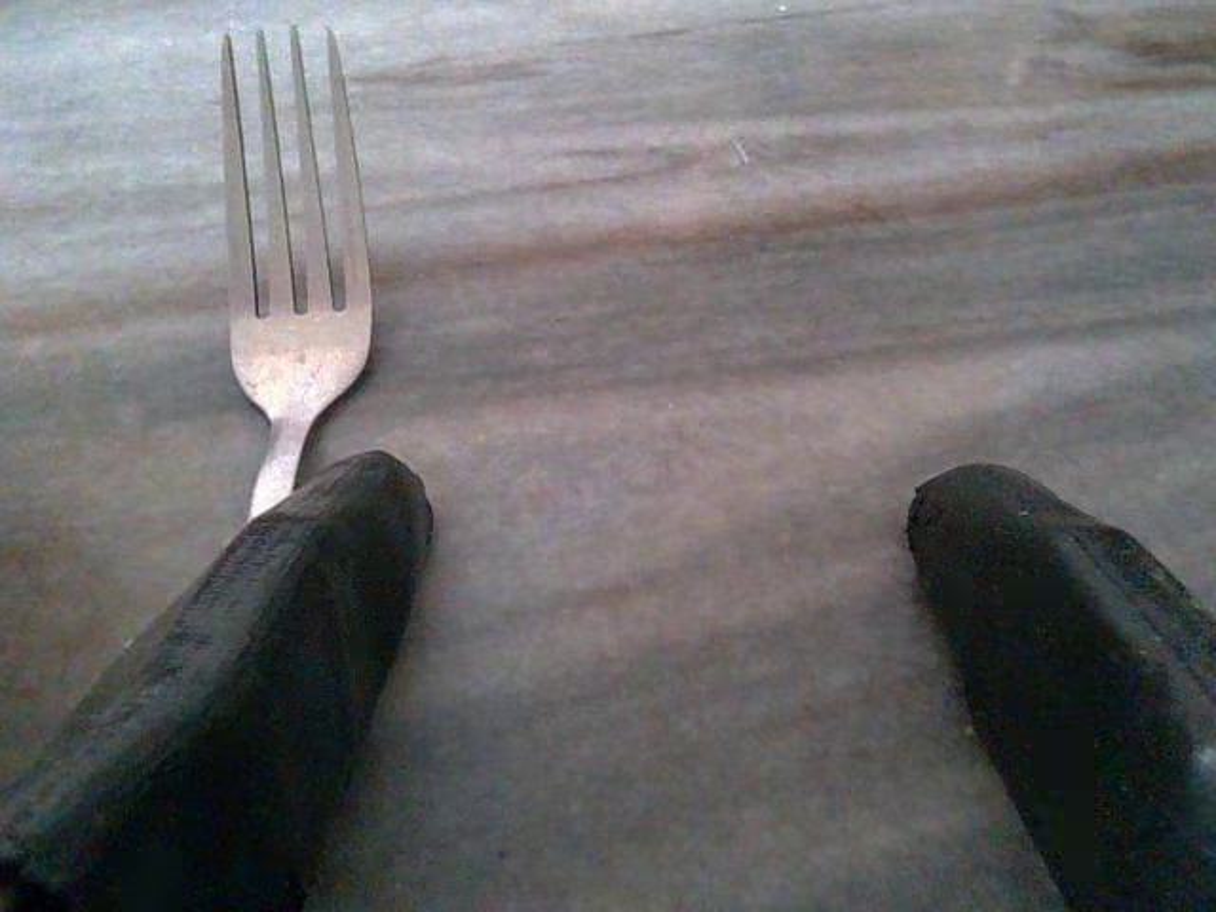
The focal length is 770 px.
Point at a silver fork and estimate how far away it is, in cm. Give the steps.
Pixel: (297, 356)
Endpoints: (230, 274), (368, 269)
Size in the image = sqrt((368 - 230)**2 + (274 - 269)**2) = 138 px
True size ~ 2.3 cm
Distance from the camera = focal length * true size / size in the image = 770 * 2.3 / 138 = 12.8 cm
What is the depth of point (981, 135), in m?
0.16
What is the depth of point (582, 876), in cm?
7.5
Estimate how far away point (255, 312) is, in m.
0.12
